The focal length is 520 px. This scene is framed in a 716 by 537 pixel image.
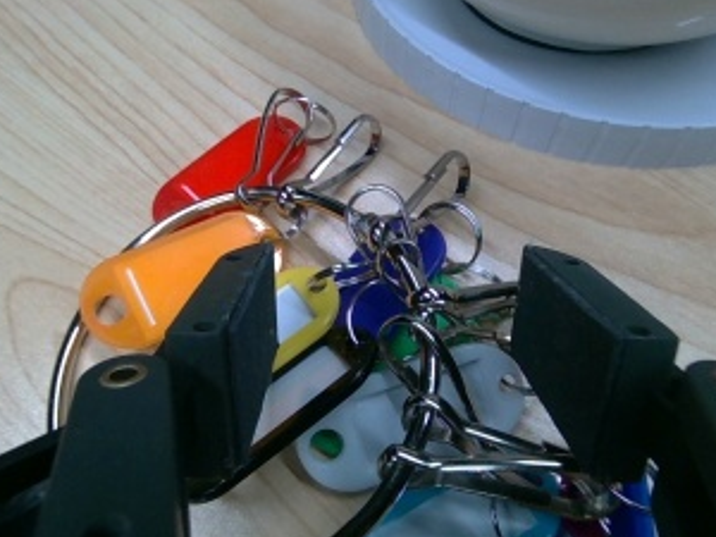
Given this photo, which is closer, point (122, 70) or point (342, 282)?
point (342, 282)

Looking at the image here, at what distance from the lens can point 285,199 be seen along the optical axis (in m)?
0.14

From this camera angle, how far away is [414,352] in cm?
10.9

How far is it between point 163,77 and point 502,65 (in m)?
0.10

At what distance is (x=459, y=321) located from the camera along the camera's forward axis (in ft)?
0.35

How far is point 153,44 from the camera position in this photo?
6.75 inches

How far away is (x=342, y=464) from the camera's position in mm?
103

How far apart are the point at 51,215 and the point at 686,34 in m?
0.17

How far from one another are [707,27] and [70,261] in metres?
0.16

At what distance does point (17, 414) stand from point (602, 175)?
0.16 metres

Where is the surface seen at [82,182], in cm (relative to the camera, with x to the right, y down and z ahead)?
(-7.8, -2.4, 14.5)

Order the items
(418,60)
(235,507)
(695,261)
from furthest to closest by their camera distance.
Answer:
(418,60)
(695,261)
(235,507)

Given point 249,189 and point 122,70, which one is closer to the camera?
point 249,189

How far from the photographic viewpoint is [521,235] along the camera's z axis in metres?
0.13

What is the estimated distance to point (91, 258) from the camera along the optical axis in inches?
5.23

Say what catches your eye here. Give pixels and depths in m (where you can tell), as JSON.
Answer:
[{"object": "blue tag", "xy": [430, 249], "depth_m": 0.122}, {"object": "large ring", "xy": [58, 380]}, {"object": "yellow tag", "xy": [297, 309], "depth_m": 0.104}, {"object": "orange tag", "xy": [153, 278], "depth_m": 0.112}, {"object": "white stand", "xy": [614, 113], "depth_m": 0.132}, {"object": "red tag", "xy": [208, 170], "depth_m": 0.137}]

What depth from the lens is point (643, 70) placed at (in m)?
0.14

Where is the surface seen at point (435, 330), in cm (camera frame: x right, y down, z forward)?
(1.6, 1.3, 10.7)
